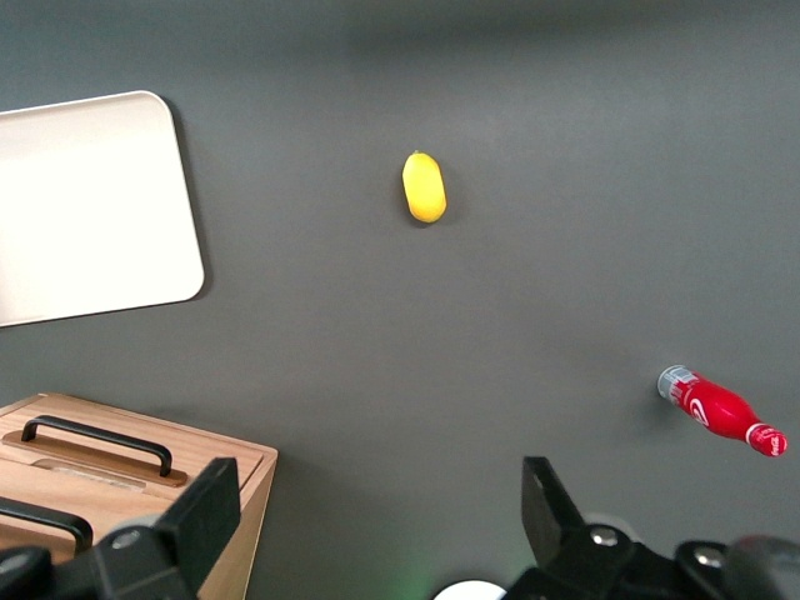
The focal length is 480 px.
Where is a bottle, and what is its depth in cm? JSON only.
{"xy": [715, 406], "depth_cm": 52.7}
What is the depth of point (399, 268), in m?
0.631
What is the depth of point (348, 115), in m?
0.604
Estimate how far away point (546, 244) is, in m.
0.625
